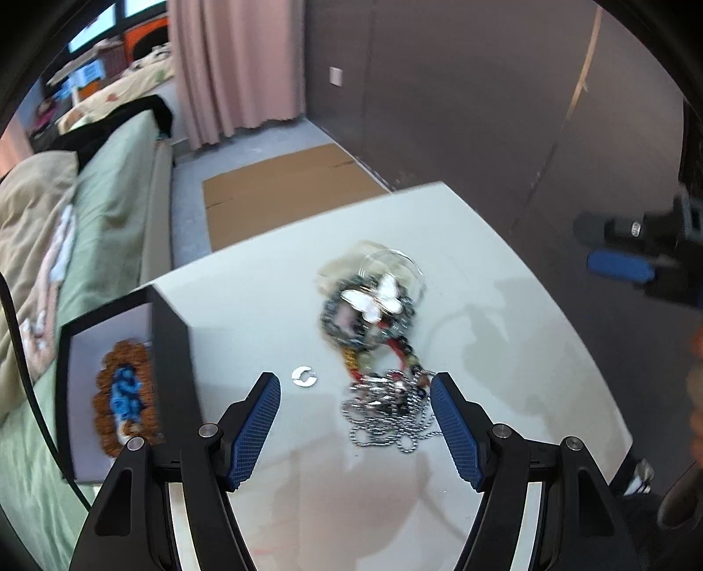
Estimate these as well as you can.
I need to know: is pixel 282,355 nearer the camera than pixel 289,496 is? Answer yes or no.
=> No
Am I right that pixel 561,292 is closer to the camera than pixel 157,427, or not? Answer yes or no.
=> No
What's the length of the vector from pixel 282,355 to pixel 561,292 (cm)?
=> Close to 60.4 cm.
Figure out whether pixel 291,467 or pixel 366,314 is nearer the camera.
=> Closer: pixel 291,467
Tell me how far it is between pixel 358,262 and pixel 366,314. (Unit: cm)
=> That's roughly 4.7 cm.
If I'm looking through this camera, how far away is pixel 358,262 (cm)?
=> Roughly 20.8 cm from the viewpoint.
